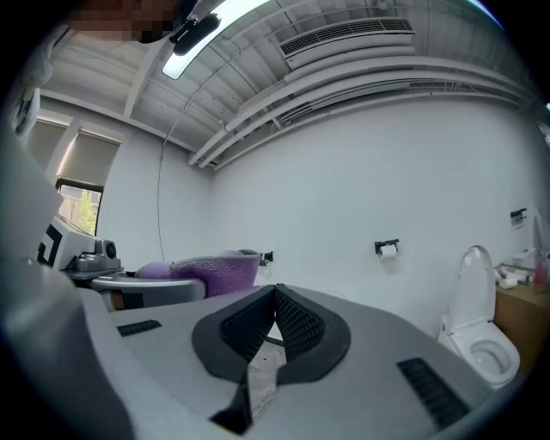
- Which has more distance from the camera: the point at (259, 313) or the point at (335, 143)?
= point at (335, 143)
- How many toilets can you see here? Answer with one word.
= One
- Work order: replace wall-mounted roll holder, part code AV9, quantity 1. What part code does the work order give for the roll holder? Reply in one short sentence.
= The part code is AV9.
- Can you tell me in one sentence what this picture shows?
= A wide-angle view over a grey gripper with black textured fingers shows a white-walled room with a toilet, a paper roll on the wall, something purple, a window and pipes along the ceiling.
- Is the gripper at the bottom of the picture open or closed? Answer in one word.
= Closed
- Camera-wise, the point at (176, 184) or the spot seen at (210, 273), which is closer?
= spot seen at (210, 273)
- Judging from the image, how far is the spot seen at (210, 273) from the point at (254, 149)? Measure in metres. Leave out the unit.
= 1.95
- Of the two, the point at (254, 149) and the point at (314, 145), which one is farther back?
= point at (254, 149)
